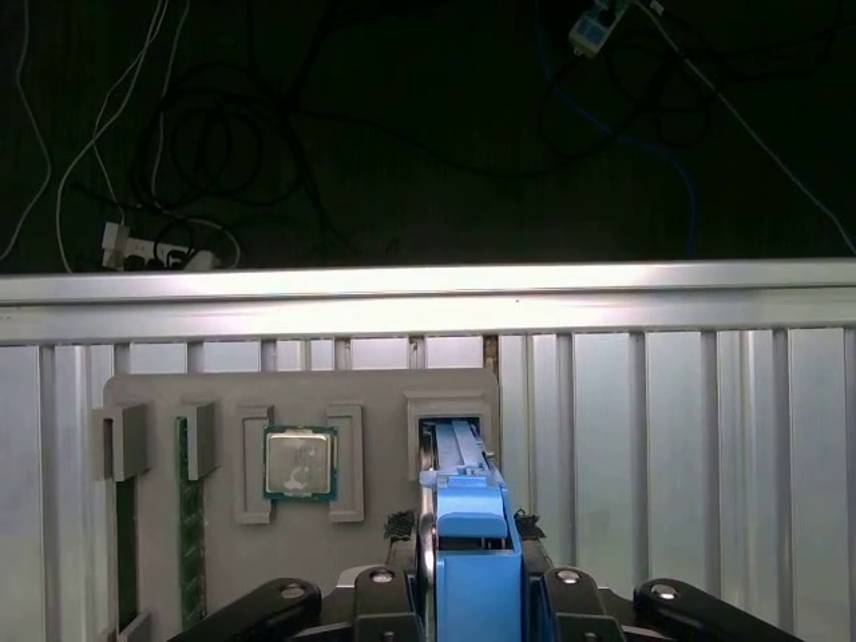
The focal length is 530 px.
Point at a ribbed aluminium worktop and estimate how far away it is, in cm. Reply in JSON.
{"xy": [669, 454], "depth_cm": 28.4}
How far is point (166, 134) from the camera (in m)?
1.092
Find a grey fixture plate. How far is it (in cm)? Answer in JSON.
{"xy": [375, 400], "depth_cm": 27.3}
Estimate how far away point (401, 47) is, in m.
1.074
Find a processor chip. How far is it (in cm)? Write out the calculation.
Location: (298, 464)
Edge pixels: (264, 464), (337, 464)
Span in the image = 337 - 264 = 73 px
True span ~ 3.6 cm
Distance from the camera = focal length * true span / span in the image = 530 * 3.6 / 73 = 26.1 cm
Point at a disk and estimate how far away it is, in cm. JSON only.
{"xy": [478, 577], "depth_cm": 12.6}
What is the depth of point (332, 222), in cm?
108.7
